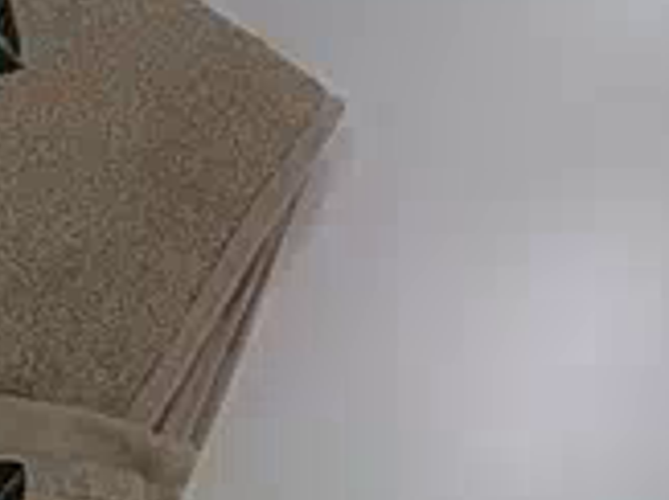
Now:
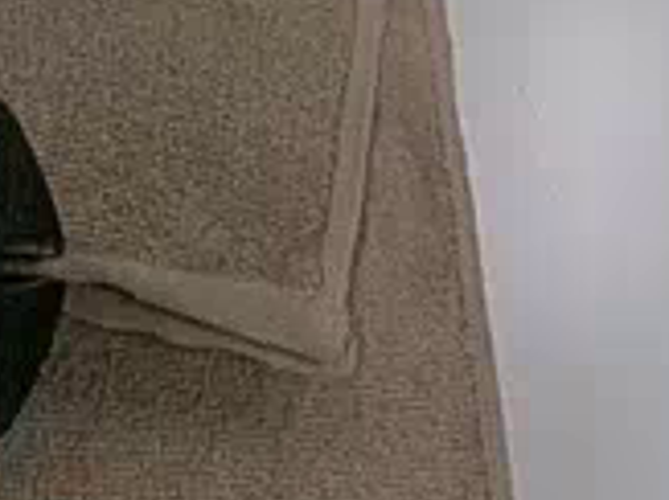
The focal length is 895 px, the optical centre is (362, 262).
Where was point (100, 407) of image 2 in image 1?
out of view
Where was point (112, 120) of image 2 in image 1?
out of view
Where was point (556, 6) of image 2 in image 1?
out of view
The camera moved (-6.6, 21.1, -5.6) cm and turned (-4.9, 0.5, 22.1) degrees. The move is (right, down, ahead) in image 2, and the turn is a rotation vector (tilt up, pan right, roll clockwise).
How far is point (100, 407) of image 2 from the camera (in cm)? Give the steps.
In image 1: out of view, so can't triangulate
Depth ≈ 22.7 cm
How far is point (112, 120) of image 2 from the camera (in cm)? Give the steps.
In image 1: out of view, so can't triangulate
Depth ≈ 25.4 cm
